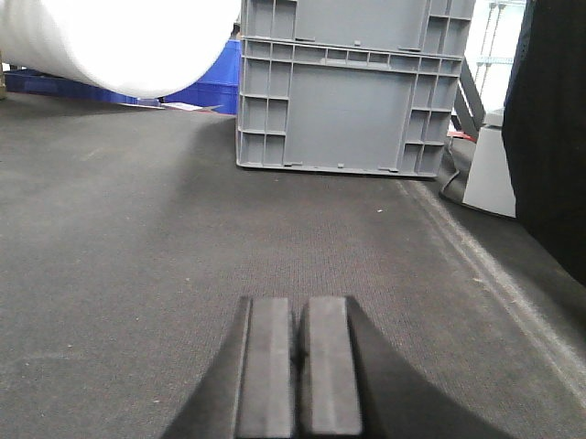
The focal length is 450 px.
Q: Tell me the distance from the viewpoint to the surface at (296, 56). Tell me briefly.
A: Its depth is about 79.7 cm.
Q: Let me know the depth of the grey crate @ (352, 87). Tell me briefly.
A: Depth: 82.6 cm.
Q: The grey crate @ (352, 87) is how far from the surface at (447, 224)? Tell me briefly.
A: Roughly 31.1 cm.
